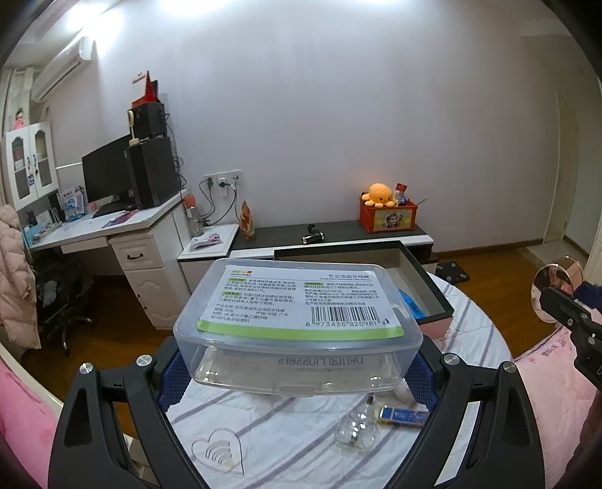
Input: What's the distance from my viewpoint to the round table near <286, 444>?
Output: It's roughly 19.3 cm from the lens.
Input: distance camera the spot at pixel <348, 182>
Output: That's 139.5 cm.
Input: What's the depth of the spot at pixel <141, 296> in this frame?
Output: I'd estimate 109.3 cm.
